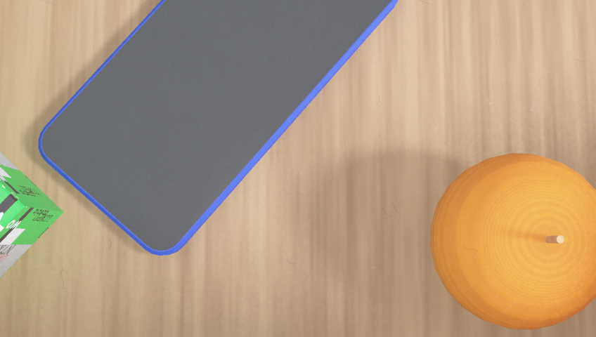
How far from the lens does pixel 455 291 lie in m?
0.250

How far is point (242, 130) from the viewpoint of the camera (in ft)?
0.935

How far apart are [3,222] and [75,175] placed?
0.143 feet

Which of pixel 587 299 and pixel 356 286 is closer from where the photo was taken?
pixel 587 299

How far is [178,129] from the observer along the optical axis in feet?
0.934

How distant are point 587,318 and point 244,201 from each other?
0.493 ft

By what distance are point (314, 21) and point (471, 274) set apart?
0.123 metres

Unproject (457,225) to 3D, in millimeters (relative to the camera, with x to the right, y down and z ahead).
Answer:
(56, 20, 242)

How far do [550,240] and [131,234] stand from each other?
0.159 metres

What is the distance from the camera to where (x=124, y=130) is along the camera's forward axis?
0.933 feet

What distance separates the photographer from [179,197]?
0.924 feet

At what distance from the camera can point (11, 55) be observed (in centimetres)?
29.6

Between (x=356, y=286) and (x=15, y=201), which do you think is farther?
(x=356, y=286)

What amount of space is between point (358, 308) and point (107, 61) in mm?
146

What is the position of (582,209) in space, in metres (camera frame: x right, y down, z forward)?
(0.096, 0.014, 0.234)

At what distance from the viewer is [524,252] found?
23.0 centimetres

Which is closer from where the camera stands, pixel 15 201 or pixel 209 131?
pixel 15 201

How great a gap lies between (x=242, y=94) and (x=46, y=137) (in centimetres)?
8.2

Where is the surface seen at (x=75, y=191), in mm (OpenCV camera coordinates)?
(-93, 10, 290)

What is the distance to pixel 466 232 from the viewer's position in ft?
0.785

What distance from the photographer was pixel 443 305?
0.286 meters
